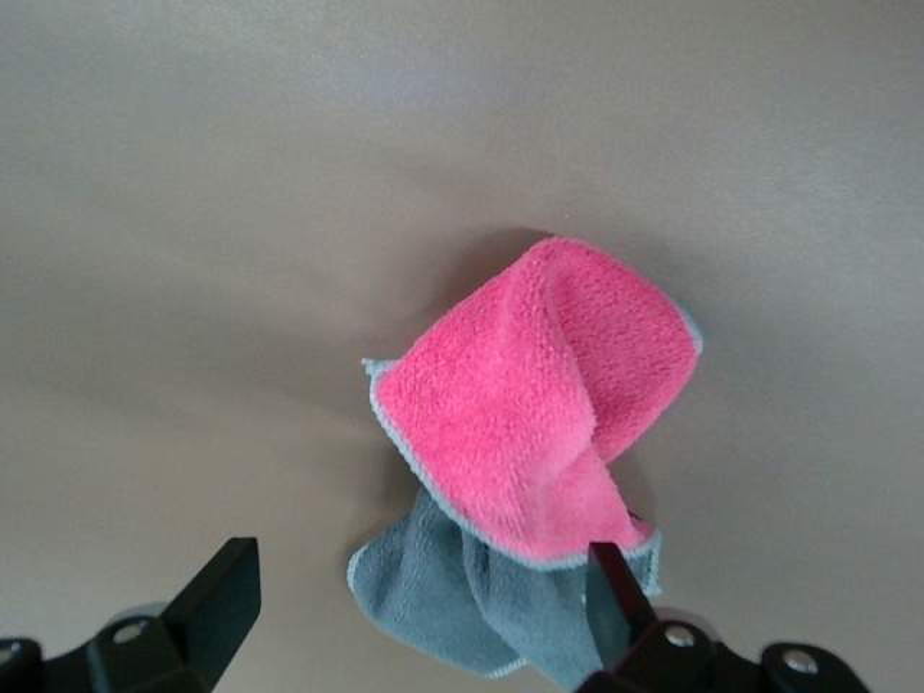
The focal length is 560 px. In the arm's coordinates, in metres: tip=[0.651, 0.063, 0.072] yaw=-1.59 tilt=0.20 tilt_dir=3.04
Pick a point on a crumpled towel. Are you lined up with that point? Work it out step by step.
Crumpled towel: pixel (540, 403)
Going straight down, the gripper lands at: (433, 509)
Gap right in the image ~ 0.034 m
Gap up in the image ~ 0.037 m
Image right, in the arm's axes = (cos(yaw), sin(yaw)) = (cos(-1.59), sin(-1.59)) = (-0.019, -1.000)
Image up, in the arm's axes = (-sin(yaw), cos(yaw)) = (1.000, -0.019)
Move = gap right * image right + gap up * image up = 0.034 * (-0.019, -1.000) + 0.037 * (1.000, -0.019) = (0.036, -0.035) m
Target = tip + move = (0.651, 0.063) + (0.036, -0.035) = (0.687, 0.028) m
Length of the move = sqrt(0.036**2 + (-0.035)**2) = 0.050 m
Lined up (within 0.02 m)? 0.050 >= 0.02, so no
